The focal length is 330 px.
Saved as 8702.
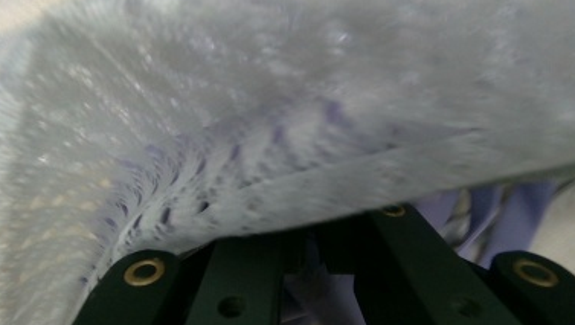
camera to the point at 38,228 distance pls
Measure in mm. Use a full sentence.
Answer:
The point at 38,228 sits 115 millimeters from the camera.
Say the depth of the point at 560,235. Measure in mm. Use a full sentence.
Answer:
Measured from the camera, the point at 560,235 is 115 millimeters away.
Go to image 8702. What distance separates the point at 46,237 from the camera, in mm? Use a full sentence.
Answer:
The range from the camera to the point at 46,237 is 113 millimeters.
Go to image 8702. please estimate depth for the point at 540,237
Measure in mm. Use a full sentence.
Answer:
Along the camera's viewing axis, the point at 540,237 is 109 millimeters out.
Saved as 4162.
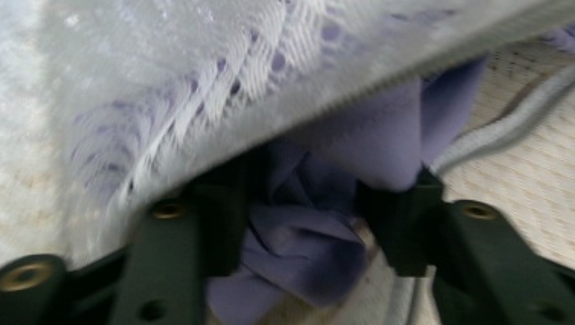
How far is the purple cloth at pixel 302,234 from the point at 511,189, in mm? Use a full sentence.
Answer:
The purple cloth at pixel 302,234 and the point at 511,189 are 85 millimeters apart.
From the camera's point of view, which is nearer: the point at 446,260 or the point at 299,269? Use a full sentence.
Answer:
Of the two, the point at 446,260 and the point at 299,269, the one nearest the camera is the point at 446,260.
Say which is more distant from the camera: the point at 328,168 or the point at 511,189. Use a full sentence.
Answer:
Checking the point at 328,168 against the point at 511,189, the farther from the camera turns out to be the point at 511,189.
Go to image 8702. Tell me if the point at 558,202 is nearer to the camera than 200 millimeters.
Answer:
Yes.
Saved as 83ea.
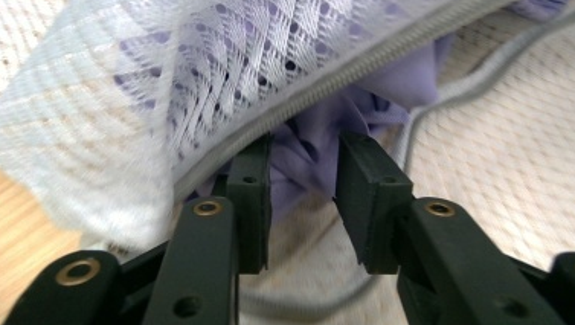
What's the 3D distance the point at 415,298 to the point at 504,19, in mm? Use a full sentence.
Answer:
As the crow flies, the point at 415,298 to the point at 504,19 is 164 millimeters.
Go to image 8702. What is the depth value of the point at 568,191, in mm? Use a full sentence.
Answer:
The distance between the lens and the point at 568,191 is 114 millimeters.
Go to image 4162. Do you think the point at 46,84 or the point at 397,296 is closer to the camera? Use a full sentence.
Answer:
In the depth comparison of the point at 46,84 and the point at 397,296, the closer one is the point at 397,296.
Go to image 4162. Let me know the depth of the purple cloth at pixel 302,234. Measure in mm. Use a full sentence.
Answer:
The depth of the purple cloth at pixel 302,234 is 99 millimeters.
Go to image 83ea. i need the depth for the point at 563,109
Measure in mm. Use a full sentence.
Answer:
In camera coordinates, the point at 563,109 has a depth of 153 millimeters.
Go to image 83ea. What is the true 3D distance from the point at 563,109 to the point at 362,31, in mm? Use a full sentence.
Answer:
distance from the point at 563,109 to the point at 362,31 is roughly 120 millimeters
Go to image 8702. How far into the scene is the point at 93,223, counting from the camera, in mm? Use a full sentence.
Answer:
Judging by eye, the point at 93,223 is 104 millimeters from the camera.
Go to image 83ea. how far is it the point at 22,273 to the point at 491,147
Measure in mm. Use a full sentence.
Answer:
From the point at 22,273 to the point at 491,147 it is 200 millimeters.
